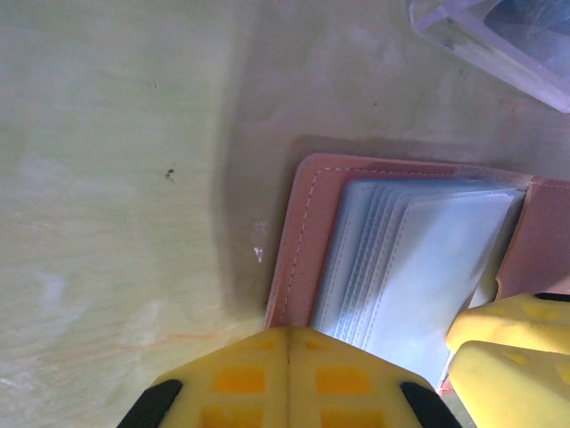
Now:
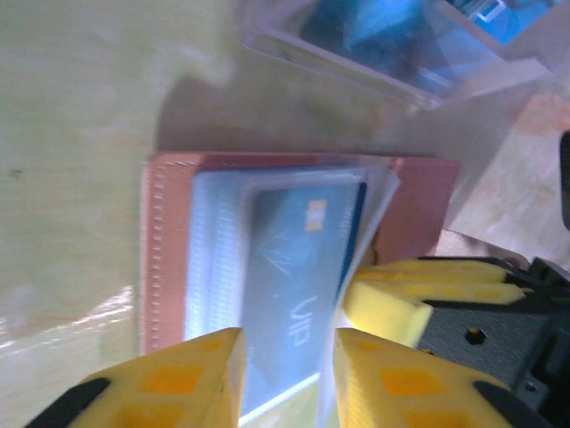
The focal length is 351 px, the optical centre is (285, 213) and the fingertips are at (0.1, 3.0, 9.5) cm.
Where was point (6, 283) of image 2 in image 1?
[144, 297]
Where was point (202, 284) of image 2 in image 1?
[333, 306]
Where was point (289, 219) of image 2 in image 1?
[433, 241]
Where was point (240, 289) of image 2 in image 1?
[370, 313]
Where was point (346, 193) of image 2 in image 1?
[491, 216]
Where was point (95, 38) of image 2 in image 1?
[271, 13]
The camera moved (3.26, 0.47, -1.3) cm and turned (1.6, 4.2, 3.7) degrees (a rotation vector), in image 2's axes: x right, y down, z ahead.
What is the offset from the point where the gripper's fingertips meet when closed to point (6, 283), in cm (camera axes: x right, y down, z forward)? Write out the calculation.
Match in image 1: (144, 297)
Lens distortion: small
With the camera's turn undone = (144, 297) rotated by (-1.6, -4.2, -3.7) degrees = (118, 321)
Shift in x = 118 - 6 = 112 px
Pixels from centre = 118 - 285 = -167 px
Depth = (focal length · move right - pixels from centre · move ahead) / shift = (351 · 3.26 - (-167) · (-1.3)) / 112 = (1144.26 - 217.1) / 112 = 927.16 / 112 = 8.3 cm
Right of the camera = (x - centre x) · depth / focal length = (6 - 285) · 8.3 / 351 = -6.6 cm
Down from the camera = (y - centre y) · depth / focal length = (283 - 213) · 8.3 / 351 = 1.7 cm
Offset = (right, down, depth) - fingertips = (-6.6, 1.7, 8.3) - (0.1, 3.0, 9.5) = (-6.7, -1.3, -1.2) cm
Is that point where the fingertips would close? no
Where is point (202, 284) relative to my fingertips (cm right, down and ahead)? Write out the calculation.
Match in image 1: (333, 306)
Lens distortion: small
With the camera's turn undone = (333, 306) rotated by (-1.6, -4.2, -3.7) degrees = (313, 313)
Shift in x = 313 - 202 = 111 px
Pixels from centre = 313 - 285 = 28 px
Depth = (focal length · move right - pixels from centre · move ahead) / shift = (351 · 3.26 - 28 · (-1.3)) / 111 = (1144.26 - (-36.4)) / 111 = 1180.66 / 111 = 10.6 cm
Right of the camera = (x - centre x) · depth / focal length = (202 - 285) · 10.6 / 351 = -2.5 cm
Down from the camera = (y - centre y) · depth / focal length = (284 - 213) · 10.6 / 351 = 2.1 cm
Offset = (right, down, depth) - fingertips = (-2.5, 2.1, 10.6) - (0.1, 3.0, 9.5) = (-2.6, -0.9, 1.1) cm
Is that point where the fingertips would close? maybe
